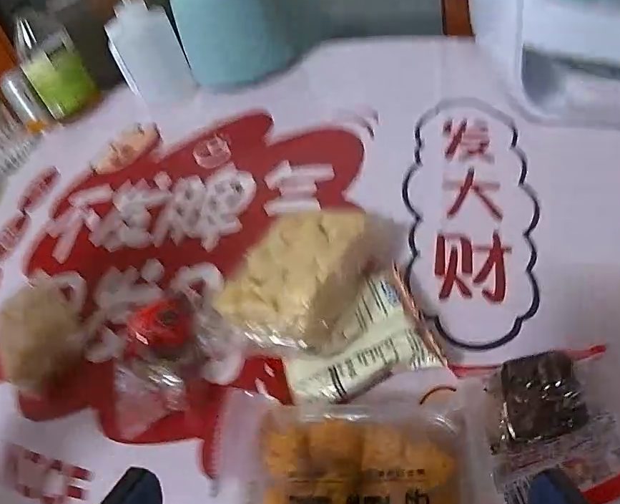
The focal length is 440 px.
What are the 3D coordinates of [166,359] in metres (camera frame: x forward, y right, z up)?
(0.209, -0.074, -0.052)

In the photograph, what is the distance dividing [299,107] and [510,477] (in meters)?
0.32

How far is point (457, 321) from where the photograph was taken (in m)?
0.21

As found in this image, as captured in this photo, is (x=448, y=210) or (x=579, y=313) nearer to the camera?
(x=579, y=313)

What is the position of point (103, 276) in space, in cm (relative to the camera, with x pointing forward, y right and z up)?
(29.9, -15.3, -1.2)

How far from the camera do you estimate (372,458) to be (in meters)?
0.14

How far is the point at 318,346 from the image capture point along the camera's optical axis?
7.64 inches

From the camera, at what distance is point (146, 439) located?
210mm

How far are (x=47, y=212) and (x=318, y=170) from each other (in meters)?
0.28

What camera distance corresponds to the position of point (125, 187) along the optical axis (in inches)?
14.29

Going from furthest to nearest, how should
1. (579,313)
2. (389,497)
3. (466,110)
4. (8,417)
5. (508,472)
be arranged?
(466,110)
(8,417)
(579,313)
(508,472)
(389,497)

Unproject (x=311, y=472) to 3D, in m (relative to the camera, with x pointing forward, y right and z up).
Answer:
(0.144, 0.000, -0.079)

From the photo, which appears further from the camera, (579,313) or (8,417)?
(8,417)

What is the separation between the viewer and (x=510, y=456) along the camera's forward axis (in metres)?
0.16

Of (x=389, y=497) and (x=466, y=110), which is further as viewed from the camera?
(x=466, y=110)

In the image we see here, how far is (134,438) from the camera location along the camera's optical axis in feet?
0.70

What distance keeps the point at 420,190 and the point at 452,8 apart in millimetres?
279

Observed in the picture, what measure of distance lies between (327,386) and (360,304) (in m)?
0.04

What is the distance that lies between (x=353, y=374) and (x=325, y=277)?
45mm

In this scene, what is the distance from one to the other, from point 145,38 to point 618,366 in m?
0.47

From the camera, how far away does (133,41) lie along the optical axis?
38.8cm

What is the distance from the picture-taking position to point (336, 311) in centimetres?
19.6

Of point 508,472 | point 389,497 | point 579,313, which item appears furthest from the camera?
point 579,313
